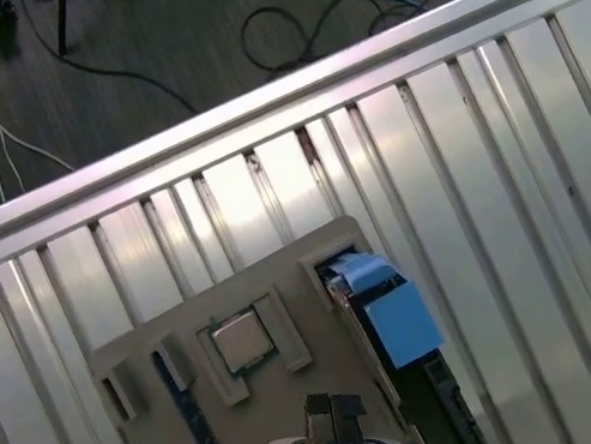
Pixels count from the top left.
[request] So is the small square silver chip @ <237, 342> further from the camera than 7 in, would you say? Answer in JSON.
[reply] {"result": true}
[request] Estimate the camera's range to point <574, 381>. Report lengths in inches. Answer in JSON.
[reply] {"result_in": 13.1}
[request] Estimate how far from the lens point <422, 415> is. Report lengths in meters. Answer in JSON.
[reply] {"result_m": 0.177}
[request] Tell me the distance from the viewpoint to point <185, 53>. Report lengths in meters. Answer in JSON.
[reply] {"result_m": 1.198}
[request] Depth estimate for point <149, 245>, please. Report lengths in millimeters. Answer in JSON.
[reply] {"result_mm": 335}
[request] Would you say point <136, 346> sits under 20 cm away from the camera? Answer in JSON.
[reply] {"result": false}
